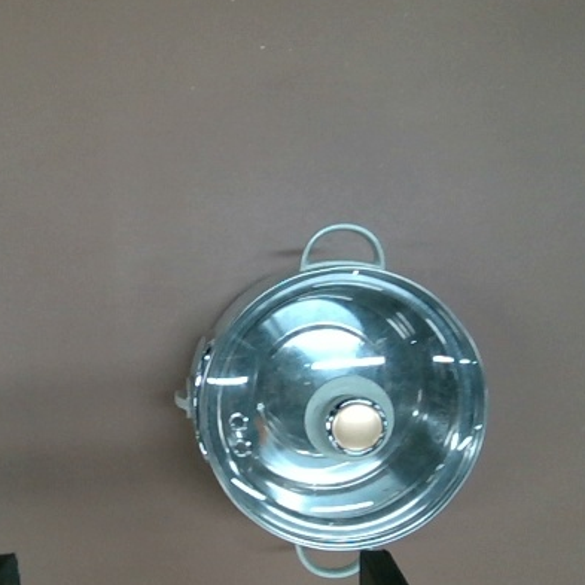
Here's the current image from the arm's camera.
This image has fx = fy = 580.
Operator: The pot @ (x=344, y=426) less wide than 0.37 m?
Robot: Yes.
